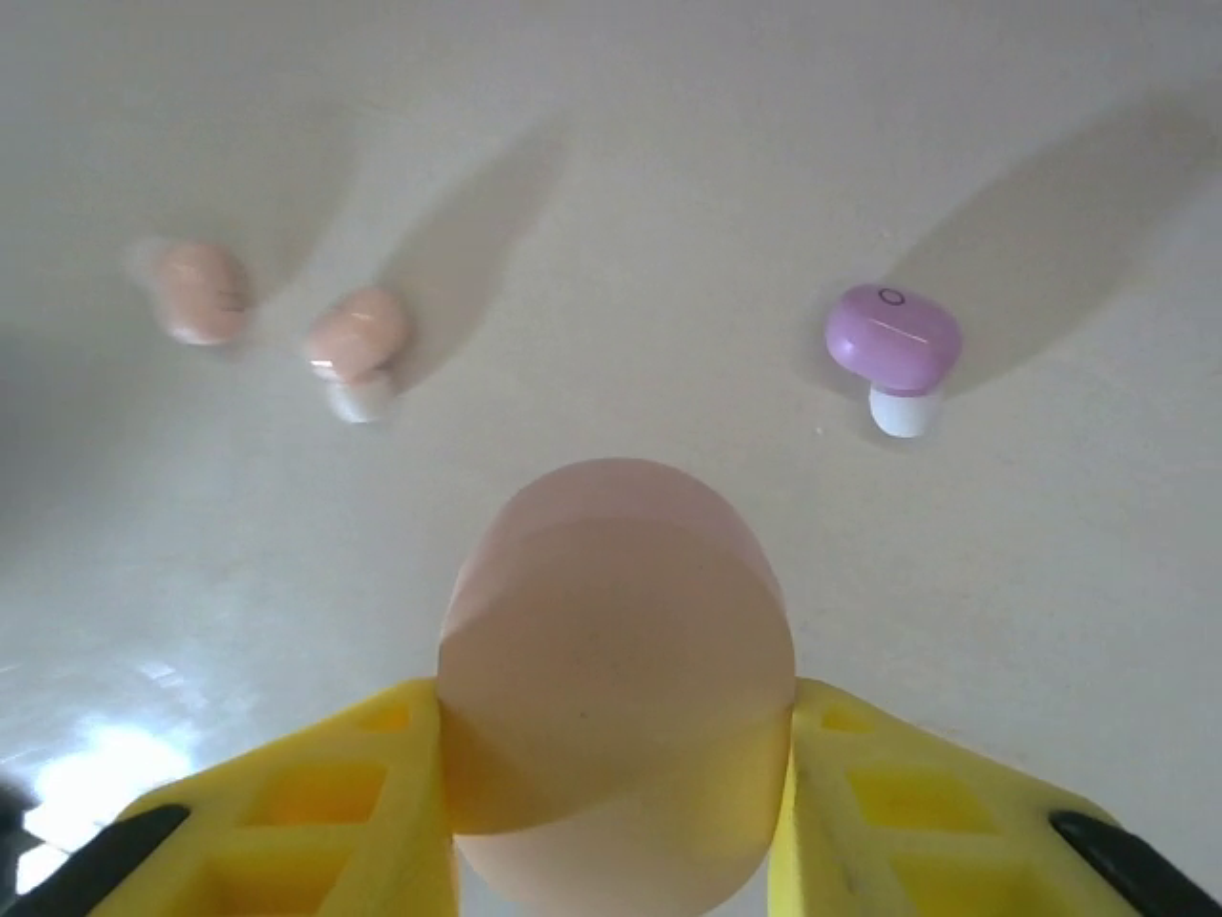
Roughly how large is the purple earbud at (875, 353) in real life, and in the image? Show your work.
Physical span: about 2.0 cm
Edge pixels: (824, 333), (941, 380)
Apparent span = sqrt((941 - 824)^2 + (380 - 333)^2) = 126 px
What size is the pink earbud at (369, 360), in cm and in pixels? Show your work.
Physical span: about 2.3 cm
Edge pixels: (340, 304), (390, 401)
Apparent span = sqrt((390 - 340)^2 + (401 - 304)^2) = 109 px
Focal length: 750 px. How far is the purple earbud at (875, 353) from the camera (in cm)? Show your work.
Distance from the camera = focal length * physical span / apparent span = 750 * 2.0 / 126 = 11.9 cm
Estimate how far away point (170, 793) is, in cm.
6.6
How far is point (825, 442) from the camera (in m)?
0.140
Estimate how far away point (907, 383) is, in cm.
12.1
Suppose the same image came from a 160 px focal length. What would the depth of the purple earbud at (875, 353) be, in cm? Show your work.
Distance from the camera = focal length * physical span / apparent span = 160 * 2.0 / 126 = 2.5 cm
